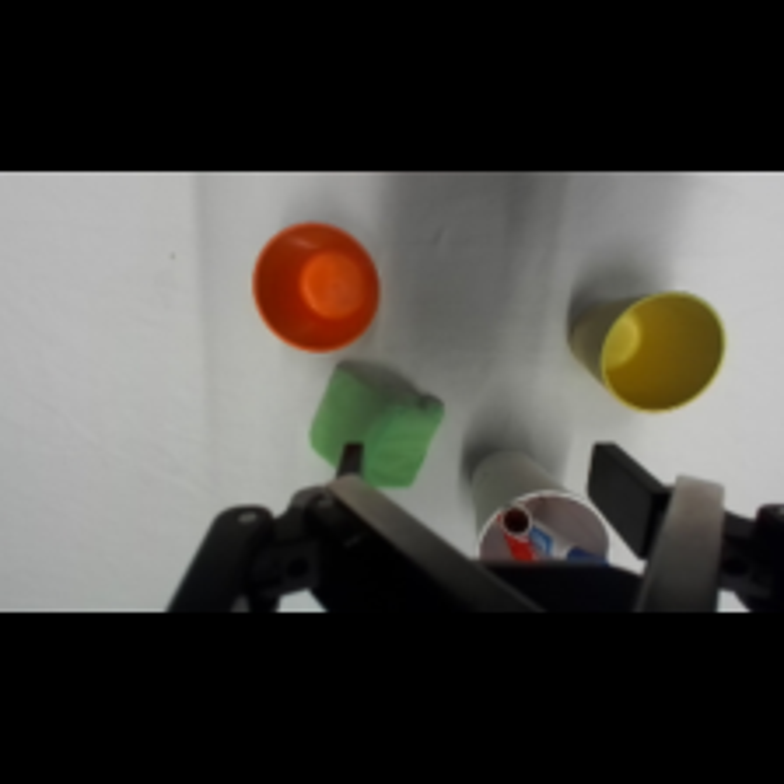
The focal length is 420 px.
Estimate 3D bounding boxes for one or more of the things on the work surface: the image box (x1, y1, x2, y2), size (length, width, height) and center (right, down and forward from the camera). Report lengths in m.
- yellow cup: [570, 294, 724, 413], [0.083, 0.075, 0.078], [0.179, -0.036, 0.313] m
- green sponge: [312, 364, 444, 486], [0.098, 0.083, 0.049], [-0.013, 0.029, 0.348] m
- orange cup: [252, 224, 382, 354], [0.082, 0.078, 0.072], [-0.050, -0.074, 0.310] m

